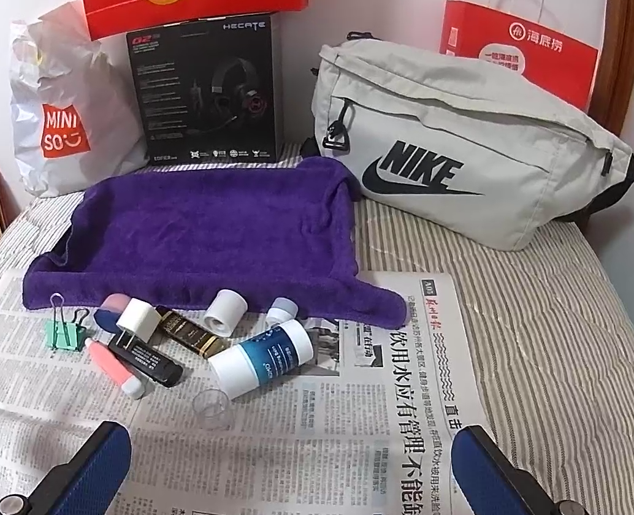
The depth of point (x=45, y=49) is 13.2 inches.
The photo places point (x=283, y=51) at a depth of 21.0 inches.
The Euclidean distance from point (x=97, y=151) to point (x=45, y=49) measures 7.5 inches.
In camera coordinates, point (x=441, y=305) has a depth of 13.5 inches.
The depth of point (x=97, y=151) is 19.2 inches.
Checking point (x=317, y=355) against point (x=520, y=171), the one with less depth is point (x=317, y=355).
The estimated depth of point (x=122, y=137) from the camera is 20.2 inches.
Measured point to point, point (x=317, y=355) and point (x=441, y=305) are 5.1 inches apart.
